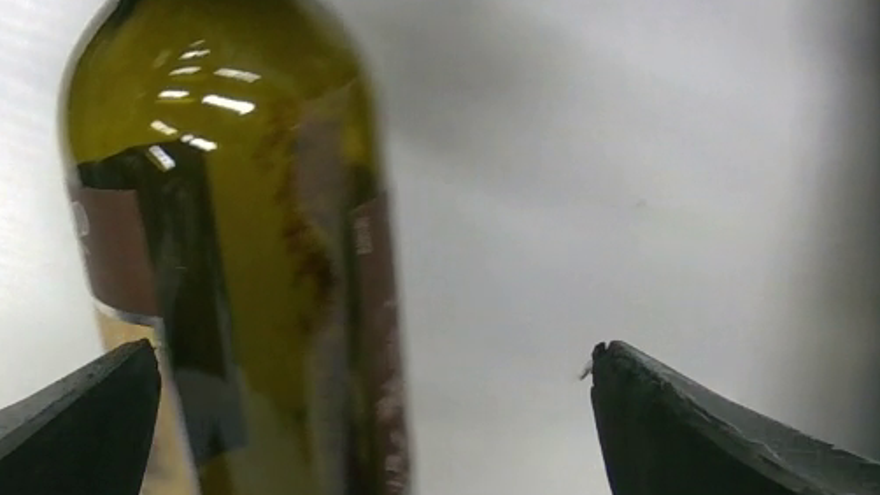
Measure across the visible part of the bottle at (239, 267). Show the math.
True size ≈ 6.8 cm
Edge pixels: (89, 283), (394, 251)
Size in pixels = √((394 − 89)² + (283 − 251)²) = 307 px
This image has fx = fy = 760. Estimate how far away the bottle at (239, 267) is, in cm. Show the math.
Distance from the camera = focal length × true size ÷ size in pixels = 760 × 6.8 ÷ 307 = 16.8 cm
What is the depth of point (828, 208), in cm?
37.7
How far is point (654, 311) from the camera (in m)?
0.35
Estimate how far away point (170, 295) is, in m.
0.16
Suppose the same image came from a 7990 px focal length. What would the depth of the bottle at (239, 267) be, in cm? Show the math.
Distance from the camera = focal length × true size ÷ size in pixels = 7990 × 6.8 ÷ 307 = 177.0 cm
